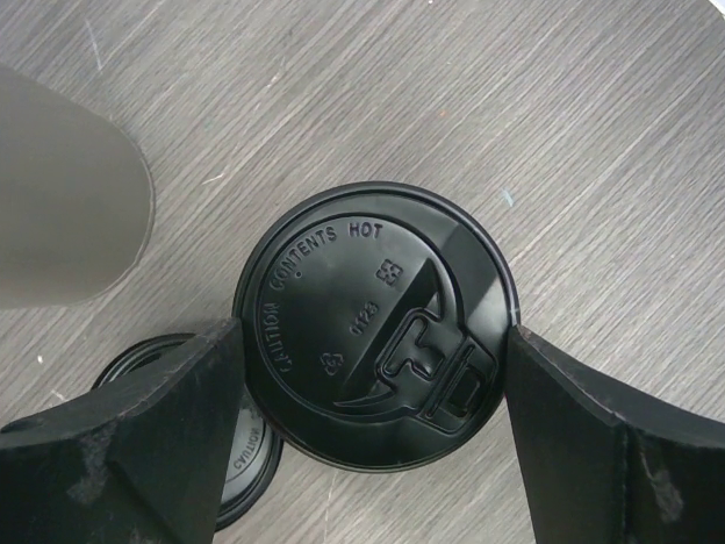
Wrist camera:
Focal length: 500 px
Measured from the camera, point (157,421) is 8.8 centimetres away.
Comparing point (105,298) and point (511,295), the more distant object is point (105,298).
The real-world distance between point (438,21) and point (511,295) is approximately 17.5 centimetres.
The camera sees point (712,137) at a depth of 24.3 centimetres.
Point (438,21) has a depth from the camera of 25.5 centimetres.
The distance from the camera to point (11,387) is 26.9 centimetres.
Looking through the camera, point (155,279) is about 26.4 centimetres away.
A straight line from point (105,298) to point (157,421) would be 20.4 centimetres long.
